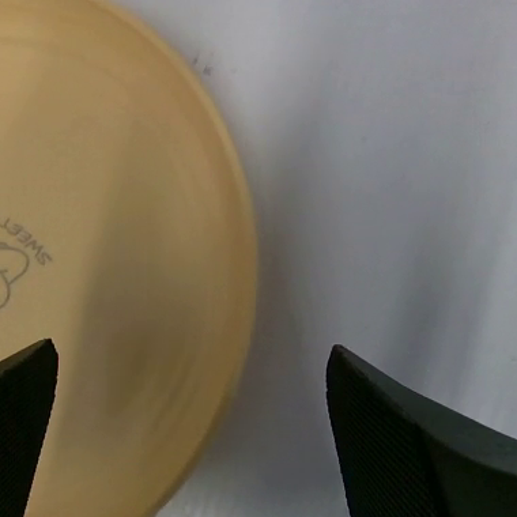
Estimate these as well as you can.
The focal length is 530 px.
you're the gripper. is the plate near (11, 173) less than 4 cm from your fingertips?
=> no
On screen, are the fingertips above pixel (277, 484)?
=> yes
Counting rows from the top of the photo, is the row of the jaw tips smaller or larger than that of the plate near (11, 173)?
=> larger
